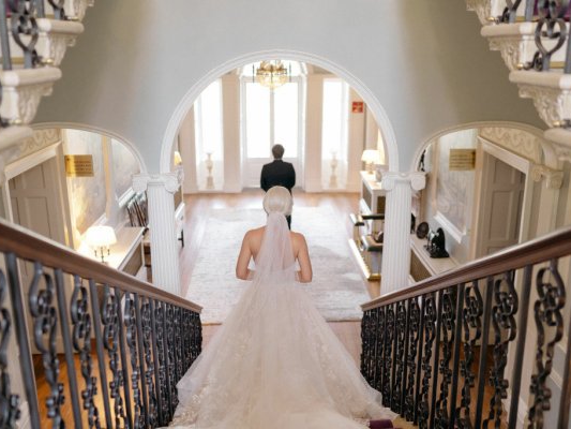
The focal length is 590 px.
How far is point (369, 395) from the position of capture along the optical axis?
4.90m

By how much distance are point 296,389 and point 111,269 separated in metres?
2.43

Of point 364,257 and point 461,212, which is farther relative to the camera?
point 364,257

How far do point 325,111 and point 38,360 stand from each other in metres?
11.7

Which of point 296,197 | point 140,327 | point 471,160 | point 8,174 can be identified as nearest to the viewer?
point 140,327

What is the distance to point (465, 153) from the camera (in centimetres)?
798

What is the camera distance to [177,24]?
20.6ft

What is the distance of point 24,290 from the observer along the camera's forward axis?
7402 mm

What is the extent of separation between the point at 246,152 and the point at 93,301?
1515cm

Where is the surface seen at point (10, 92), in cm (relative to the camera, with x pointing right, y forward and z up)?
(-118, 257, 52)

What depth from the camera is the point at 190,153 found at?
16.3 metres

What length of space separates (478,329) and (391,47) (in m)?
4.43

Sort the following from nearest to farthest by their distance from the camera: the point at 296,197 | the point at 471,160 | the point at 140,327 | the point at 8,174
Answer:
1. the point at 140,327
2. the point at 8,174
3. the point at 471,160
4. the point at 296,197

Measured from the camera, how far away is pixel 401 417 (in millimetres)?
4360

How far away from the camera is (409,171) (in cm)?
668

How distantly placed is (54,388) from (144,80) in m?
4.84

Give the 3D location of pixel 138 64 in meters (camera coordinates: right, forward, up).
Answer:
(-1.56, 6.31, 1.58)

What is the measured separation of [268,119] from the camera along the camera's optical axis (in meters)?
17.2

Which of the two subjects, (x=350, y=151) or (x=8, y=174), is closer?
(x=8, y=174)

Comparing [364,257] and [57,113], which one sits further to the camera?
[364,257]

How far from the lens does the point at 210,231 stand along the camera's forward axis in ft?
43.9

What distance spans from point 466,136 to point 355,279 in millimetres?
3298

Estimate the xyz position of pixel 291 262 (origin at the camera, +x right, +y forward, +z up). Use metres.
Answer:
(0.06, 5.30, -0.43)
